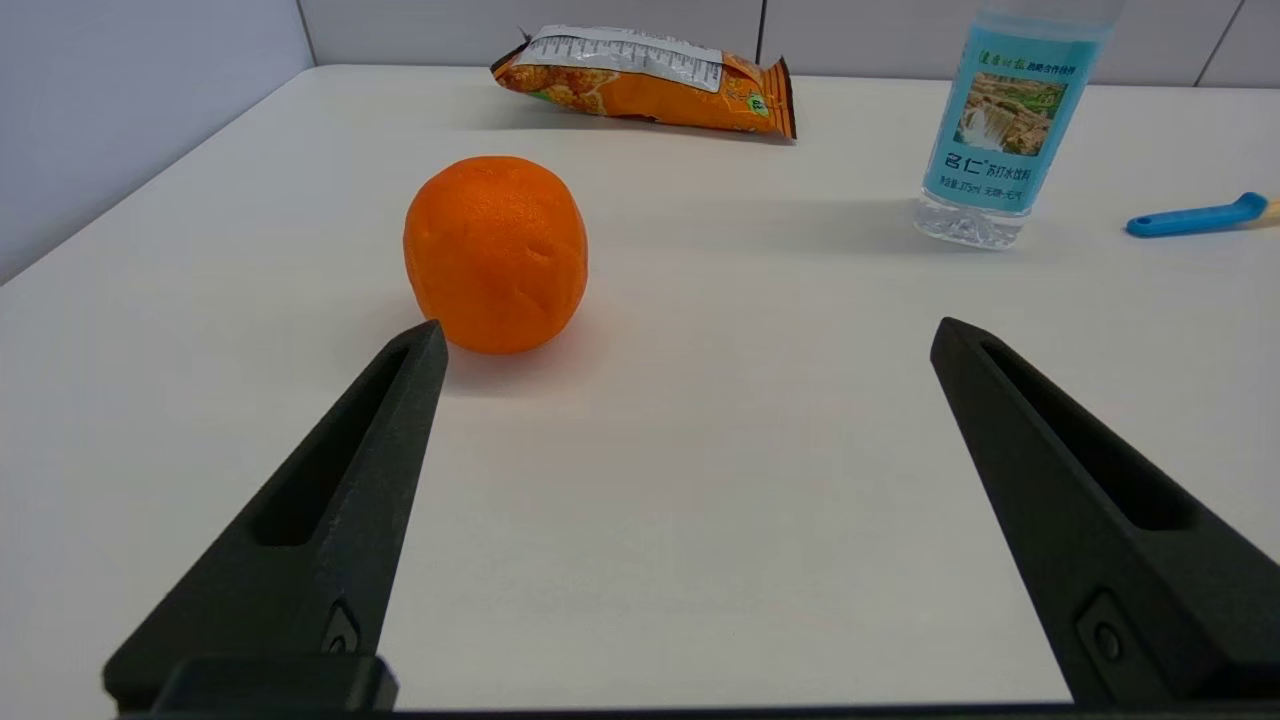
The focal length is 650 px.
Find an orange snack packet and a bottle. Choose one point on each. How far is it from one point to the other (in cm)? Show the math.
Orange snack packet: pixel (606, 71), depth ~ 45.1 cm
Bottle: pixel (1037, 38), depth ~ 28.7 cm
Offset across the image ~ 21.3 cm
Depth offset = 45.1 - 28.7 = 16.4 cm
Total distance = sqrt(offset across the image**2 + depth offset**2) = sqrt(21.3**2 + 16.4**2) = 26.9 cm
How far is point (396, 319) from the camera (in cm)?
29.6
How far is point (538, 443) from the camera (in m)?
0.24
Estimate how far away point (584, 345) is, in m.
0.28
